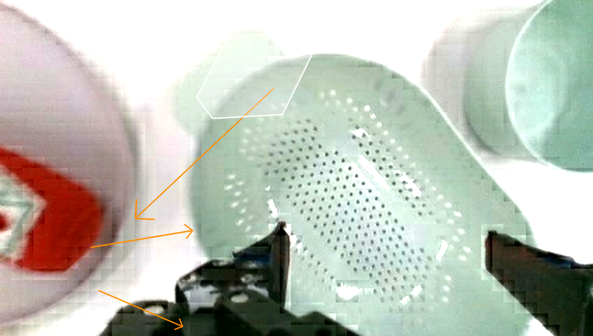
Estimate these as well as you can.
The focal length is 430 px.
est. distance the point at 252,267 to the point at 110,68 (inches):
10.1
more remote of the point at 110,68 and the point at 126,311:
point at 110,68
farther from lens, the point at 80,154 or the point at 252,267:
point at 80,154
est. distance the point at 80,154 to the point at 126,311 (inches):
9.3
